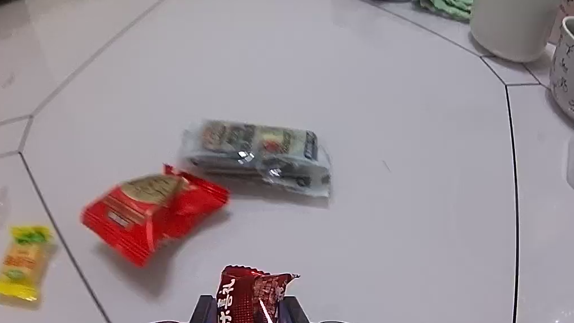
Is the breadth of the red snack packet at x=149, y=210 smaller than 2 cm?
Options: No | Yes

No

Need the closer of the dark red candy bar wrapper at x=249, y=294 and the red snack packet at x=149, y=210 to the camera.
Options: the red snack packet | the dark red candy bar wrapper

the dark red candy bar wrapper

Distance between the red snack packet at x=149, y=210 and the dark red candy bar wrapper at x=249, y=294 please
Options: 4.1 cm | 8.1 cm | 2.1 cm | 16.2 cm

8.1 cm

